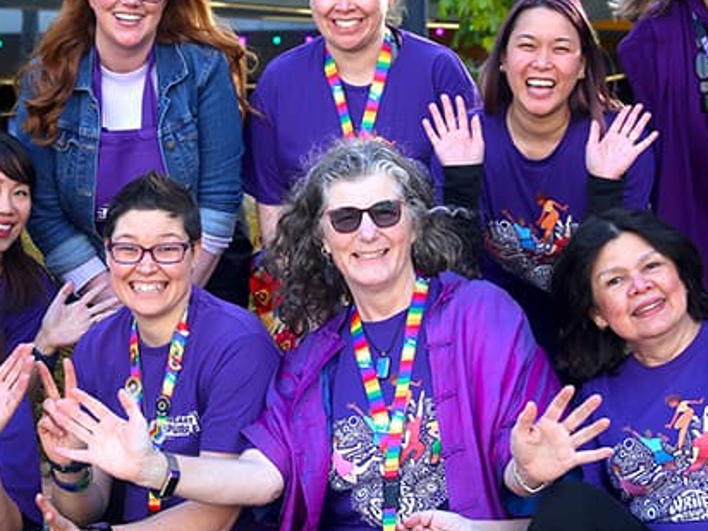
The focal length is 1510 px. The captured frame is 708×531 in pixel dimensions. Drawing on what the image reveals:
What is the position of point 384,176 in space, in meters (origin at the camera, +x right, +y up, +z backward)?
(0.07, 0.20, -3.40)

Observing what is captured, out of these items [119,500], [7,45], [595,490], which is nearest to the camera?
[595,490]

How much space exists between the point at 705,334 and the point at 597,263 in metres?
0.29

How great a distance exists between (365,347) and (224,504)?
0.46m

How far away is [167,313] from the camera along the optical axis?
11.6 ft

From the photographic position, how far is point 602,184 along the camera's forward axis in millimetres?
3616

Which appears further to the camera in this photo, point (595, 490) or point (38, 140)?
point (38, 140)

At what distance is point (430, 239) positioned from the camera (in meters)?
3.47

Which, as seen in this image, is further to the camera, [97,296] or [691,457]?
[97,296]

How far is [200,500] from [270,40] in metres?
13.7

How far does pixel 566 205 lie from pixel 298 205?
68 centimetres

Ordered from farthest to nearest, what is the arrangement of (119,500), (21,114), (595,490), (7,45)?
(7,45)
(21,114)
(119,500)
(595,490)

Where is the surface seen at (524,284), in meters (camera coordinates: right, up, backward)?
(0.43, -0.05, -3.82)

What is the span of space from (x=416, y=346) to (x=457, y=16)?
39.0 feet

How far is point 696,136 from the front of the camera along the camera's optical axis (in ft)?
12.1

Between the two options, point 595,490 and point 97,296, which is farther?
point 97,296

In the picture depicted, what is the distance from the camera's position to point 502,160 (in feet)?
12.5

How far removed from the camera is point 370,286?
3.37 meters

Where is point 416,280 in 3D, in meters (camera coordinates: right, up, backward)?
(0.14, -0.03, -3.42)

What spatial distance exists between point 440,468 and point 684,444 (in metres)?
0.52

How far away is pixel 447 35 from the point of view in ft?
60.5

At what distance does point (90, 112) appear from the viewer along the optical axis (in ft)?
13.8

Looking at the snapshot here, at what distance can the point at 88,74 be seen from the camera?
425 centimetres
